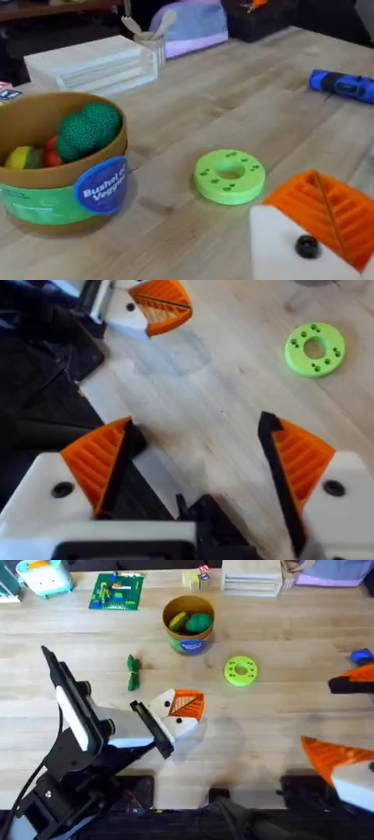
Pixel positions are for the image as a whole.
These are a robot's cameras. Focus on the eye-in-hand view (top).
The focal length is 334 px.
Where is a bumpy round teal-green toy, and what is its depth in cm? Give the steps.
Location: (88, 129)
Edges: (55, 148), (118, 112)
Apparent size = √((118 - 55)² + (148 - 112)²) = 73 px
Physical size ≈ 7.0 cm
Depth = focal length · physical size / apparent size = 334 · 7.0 / 73 = 32.0 cm
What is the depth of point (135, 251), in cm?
34.4
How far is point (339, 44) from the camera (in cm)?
89.5
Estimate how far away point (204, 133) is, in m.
0.52
